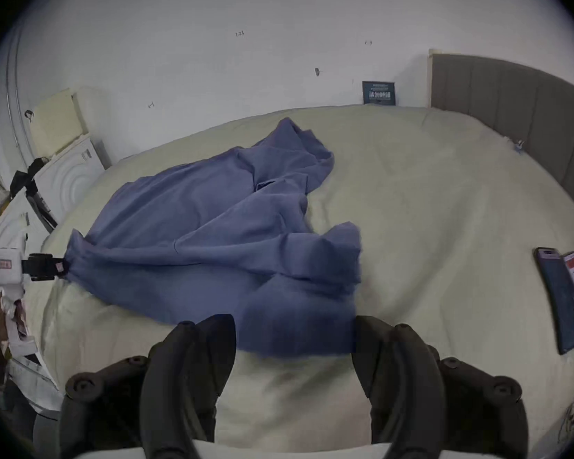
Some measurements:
Query: Checking: how far is the surface at (261, 135) from my camera right now, in cm? A rough figure will do. Don't use digits.
Result: fifty-three centimetres
Query: Please tell me the depth of the surface at (328, 156) as seen from the camera. [cm] A rough figure will do. Don't use digits.
Result: thirty-one centimetres
Query: Work out which of the surface at (420, 190) and the surface at (240, 355) is closer to the camera.
Result: the surface at (240, 355)
Query: What's the range from the camera to the surface at (290, 394), in cm? A rough figure will do. Don't use digits.
Result: eleven centimetres
Query: Of the surface at (317, 225) and the surface at (422, 332), which has the smaller depth?
Result: the surface at (422, 332)
Query: what's the real distance the surface at (328, 156) to the surface at (261, 135)
[cm] A rough figure will do. Don't use digits.
Result: thirty-one centimetres
